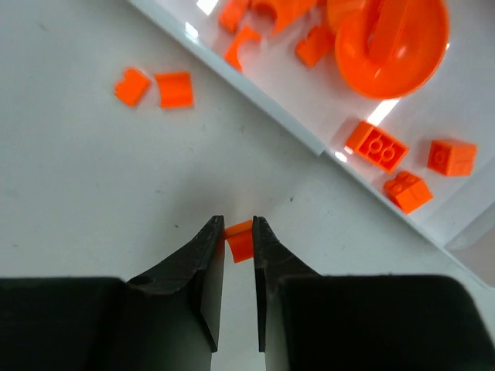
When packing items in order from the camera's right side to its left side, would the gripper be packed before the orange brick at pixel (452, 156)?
no

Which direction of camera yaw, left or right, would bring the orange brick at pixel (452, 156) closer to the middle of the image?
right

